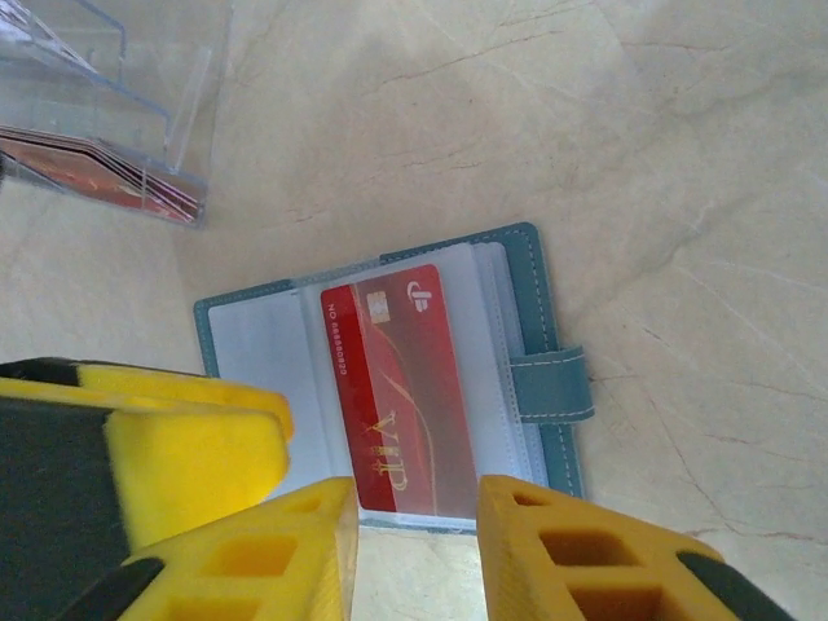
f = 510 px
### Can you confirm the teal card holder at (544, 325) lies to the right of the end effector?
yes

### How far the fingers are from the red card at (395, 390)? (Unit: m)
It measures 0.088 metres.

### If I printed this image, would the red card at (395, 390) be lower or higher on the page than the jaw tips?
In the image, the red card at (395, 390) appears higher than the jaw tips.

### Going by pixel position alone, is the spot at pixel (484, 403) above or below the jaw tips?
The spot at pixel (484, 403) appears above the jaw tips in the photo.

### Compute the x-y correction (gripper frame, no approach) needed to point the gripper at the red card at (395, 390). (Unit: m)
Go 0.006 metres left and 0.032 metres down.

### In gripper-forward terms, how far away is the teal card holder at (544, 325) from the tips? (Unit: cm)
7.5 centimetres in the pointing direction.

